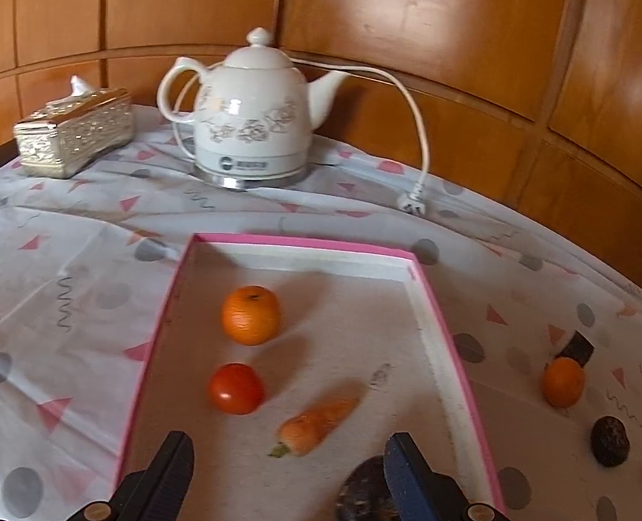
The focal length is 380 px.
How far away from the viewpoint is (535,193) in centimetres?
46.5

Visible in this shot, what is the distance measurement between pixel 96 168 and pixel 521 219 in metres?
0.593

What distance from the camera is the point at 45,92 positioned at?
651 millimetres

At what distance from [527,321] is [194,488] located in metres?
0.326

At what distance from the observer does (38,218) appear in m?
0.338

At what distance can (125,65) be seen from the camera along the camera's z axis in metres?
0.576

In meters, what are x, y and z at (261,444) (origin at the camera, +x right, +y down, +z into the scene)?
(-0.031, 0.097, 0.180)

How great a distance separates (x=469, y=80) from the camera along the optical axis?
0.427 meters

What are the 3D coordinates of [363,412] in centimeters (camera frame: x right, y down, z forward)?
(2.6, 8.9, 20.8)

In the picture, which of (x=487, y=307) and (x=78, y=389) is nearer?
(x=78, y=389)

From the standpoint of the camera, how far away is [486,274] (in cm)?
36.1

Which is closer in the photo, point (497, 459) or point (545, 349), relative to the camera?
point (497, 459)

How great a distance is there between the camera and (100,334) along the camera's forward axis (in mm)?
225

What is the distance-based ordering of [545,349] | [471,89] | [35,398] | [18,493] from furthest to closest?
[471,89], [545,349], [35,398], [18,493]

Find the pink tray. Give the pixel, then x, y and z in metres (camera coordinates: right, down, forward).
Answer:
(455,364), at (0.087, 0.063, 0.220)

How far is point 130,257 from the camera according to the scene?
29.9 centimetres

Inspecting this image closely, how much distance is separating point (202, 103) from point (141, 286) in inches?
9.52

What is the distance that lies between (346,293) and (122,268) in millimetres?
190
